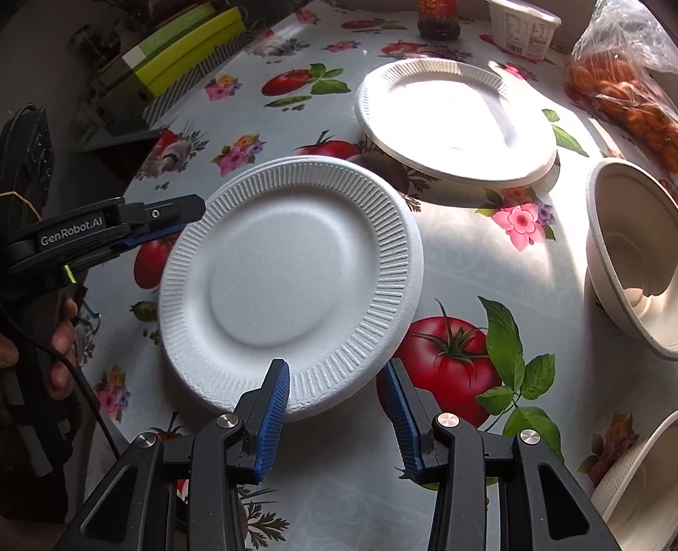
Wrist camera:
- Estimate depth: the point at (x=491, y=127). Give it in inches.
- 7.6in.
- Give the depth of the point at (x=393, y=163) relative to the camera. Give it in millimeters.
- 196mm.
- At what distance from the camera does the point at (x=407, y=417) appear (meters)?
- 0.077m.
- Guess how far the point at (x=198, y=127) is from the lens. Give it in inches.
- 11.5in.
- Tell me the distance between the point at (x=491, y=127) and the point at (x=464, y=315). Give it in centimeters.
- 17.0cm.
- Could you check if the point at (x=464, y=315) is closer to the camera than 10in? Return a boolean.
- True
